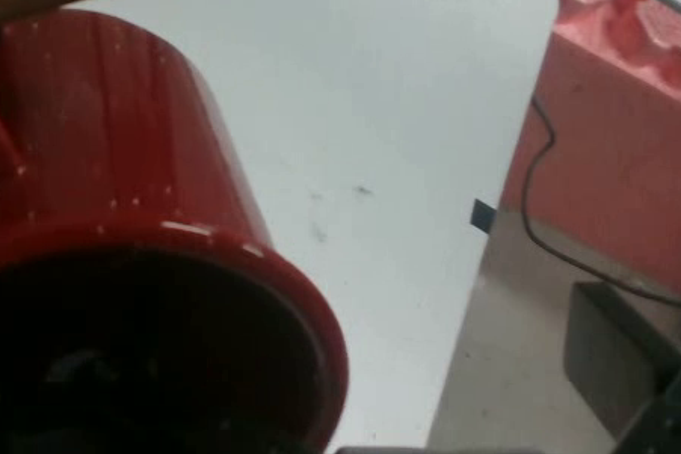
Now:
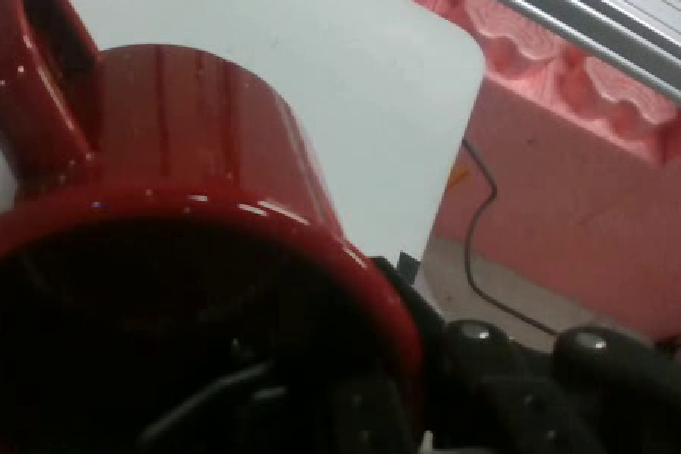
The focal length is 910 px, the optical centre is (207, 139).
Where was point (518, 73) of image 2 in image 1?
[568, 17]
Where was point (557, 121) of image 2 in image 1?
[605, 67]
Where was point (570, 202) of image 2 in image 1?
[611, 153]
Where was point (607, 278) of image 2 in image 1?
[643, 231]
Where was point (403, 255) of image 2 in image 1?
[479, 203]
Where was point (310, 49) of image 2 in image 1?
out of view
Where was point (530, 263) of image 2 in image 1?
[564, 215]
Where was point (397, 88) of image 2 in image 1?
[467, 27]
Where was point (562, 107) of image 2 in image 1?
[611, 53]
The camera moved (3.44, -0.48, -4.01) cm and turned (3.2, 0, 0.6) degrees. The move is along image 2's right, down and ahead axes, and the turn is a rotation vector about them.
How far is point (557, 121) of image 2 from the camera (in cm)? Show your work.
Match in image 1: (605, 67)
Lens distortion: small
Without the rotation = (605, 67) rotated by (-3.2, 0, -0.6) degrees = (603, 114)
Shift in x = 603 − 557 = 46 px
Pixels from centre = 603 − 207 = 396 px
Depth = (focal length × move right − pixels from centre × move ahead) / shift = (910 × 3.44 − 396 × (-4.01)) / 46 = (3130.4 − (-1587.96)) / 46 = 4718.36 / 46 = 102.6 cm
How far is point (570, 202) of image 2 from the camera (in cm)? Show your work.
Match in image 1: (611, 153)
Lens distortion: small
Without the rotation = (611, 153) rotated by (-3.2, 0, -0.6) degrees = (612, 200)
Shift in x = 612 − 570 = 42 px
Pixels from centre = 612 − 207 = 405 px
Depth = (focal length × move right − pixels from centre × move ahead) / shift = (910 × 3.44 − 405 × (-4.01)) / 42 = (3130.4 − (-1624.05)) / 42 = 4754.45 / 42 = 113.2 cm
